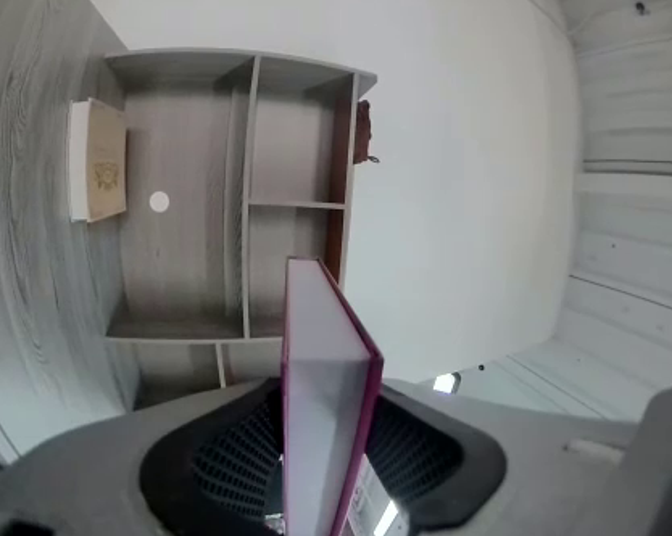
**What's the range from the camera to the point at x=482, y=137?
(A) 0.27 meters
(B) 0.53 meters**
A

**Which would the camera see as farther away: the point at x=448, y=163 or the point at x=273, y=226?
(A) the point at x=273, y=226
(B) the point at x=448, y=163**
B

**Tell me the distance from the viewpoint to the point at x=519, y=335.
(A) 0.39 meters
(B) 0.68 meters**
A

